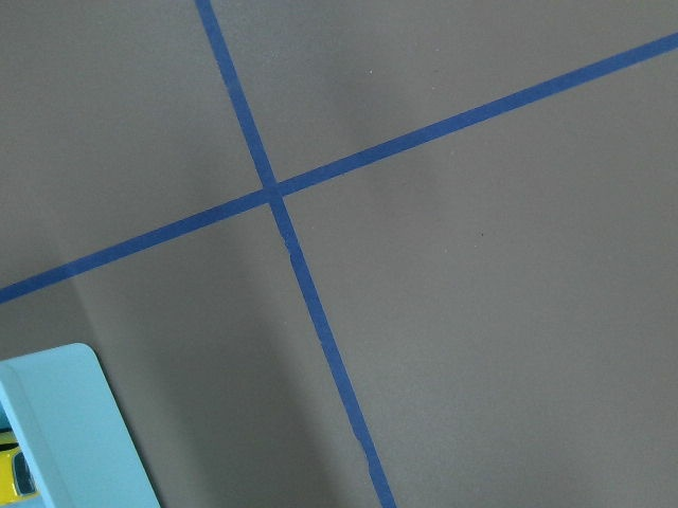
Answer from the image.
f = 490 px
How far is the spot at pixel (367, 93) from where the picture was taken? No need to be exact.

The spot at pixel (367, 93) has a depth from the camera of 34cm.

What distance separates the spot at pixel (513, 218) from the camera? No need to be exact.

Looking through the camera, the spot at pixel (513, 218) is about 34cm away.

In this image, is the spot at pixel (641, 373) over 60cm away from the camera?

No

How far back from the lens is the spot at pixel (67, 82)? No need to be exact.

The spot at pixel (67, 82) sits 34cm from the camera.

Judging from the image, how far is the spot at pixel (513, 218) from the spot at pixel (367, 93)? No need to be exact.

The vector from the spot at pixel (513, 218) to the spot at pixel (367, 93) has a length of 13cm.

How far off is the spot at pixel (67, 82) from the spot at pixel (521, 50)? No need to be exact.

A string stretched from the spot at pixel (521, 50) to the spot at pixel (67, 82) would measure 32cm.

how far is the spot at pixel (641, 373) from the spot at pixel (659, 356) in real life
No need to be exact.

The distance separating the spot at pixel (659, 356) and the spot at pixel (641, 373) is roughly 2cm.

